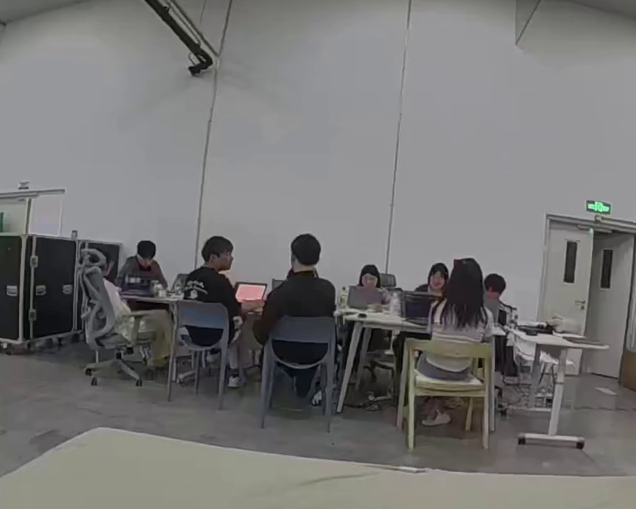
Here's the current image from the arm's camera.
Distance of the point at [440, 420] from the lens?
3.41m
Depth reading at the point at [35, 170]?
6.95m
please estimate depth for the point at [55, 296]
5.12m
